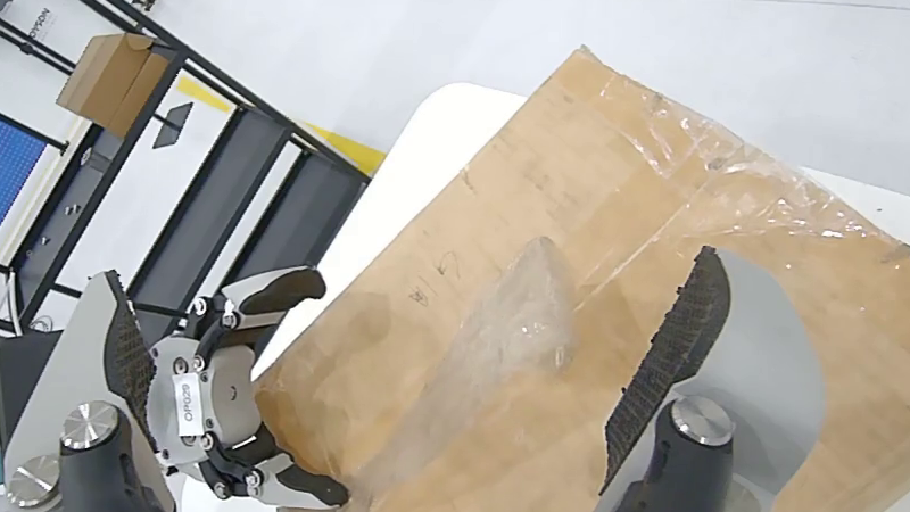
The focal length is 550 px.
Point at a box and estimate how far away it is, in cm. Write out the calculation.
Position in the image: (115, 77)
Endpoints: (92, 121), (140, 36)
Span in pixels = √((140 − 92)² + (121 − 36)²) = 98 px
Actual span ≈ 21.2 cm
Distance from the camera = focal length × actual span ÷ span in pixels = 550 × 21.2 ÷ 98 = 119.0 cm
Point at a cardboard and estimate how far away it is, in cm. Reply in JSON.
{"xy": [605, 168], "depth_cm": 26.4}
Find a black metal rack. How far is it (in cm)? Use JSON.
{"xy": [322, 186], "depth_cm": 164.5}
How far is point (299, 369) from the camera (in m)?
0.355
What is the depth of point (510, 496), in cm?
23.0
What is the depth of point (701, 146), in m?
0.229
